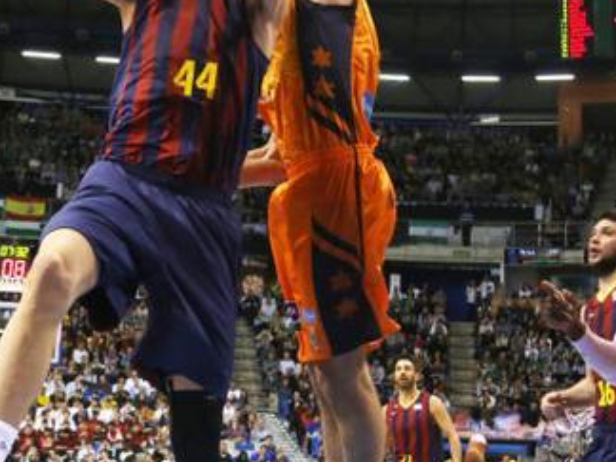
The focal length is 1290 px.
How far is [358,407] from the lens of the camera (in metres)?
4.71

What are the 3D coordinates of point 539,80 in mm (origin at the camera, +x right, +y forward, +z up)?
(7693, 43935, 5012)

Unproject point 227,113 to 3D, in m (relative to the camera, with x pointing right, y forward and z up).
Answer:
(-0.26, 4.09, 0.37)

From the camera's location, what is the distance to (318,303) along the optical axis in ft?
15.2

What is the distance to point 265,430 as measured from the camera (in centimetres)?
3038

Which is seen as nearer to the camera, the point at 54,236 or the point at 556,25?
the point at 54,236

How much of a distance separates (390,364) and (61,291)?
29.6m

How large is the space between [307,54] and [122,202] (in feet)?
3.82

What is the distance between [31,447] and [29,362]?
21597 millimetres

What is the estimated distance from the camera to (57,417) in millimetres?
26612

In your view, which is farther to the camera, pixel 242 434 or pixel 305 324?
pixel 242 434

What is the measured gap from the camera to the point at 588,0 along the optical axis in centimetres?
3370

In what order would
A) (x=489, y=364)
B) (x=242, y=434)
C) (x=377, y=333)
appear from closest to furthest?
(x=377, y=333) → (x=242, y=434) → (x=489, y=364)

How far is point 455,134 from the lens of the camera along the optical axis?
143ft

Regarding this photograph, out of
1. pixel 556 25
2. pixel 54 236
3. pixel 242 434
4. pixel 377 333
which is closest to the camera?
pixel 54 236

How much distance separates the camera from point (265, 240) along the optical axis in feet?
121

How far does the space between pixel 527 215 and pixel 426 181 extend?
11.5 feet

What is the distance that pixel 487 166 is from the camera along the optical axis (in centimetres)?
4139

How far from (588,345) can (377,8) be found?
1442 inches

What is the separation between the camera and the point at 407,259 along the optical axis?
39075mm

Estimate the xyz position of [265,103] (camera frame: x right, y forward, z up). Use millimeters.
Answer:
(-166, 4955, 488)

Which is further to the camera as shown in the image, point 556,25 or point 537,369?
point 556,25

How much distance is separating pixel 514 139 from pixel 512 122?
5.85 ft
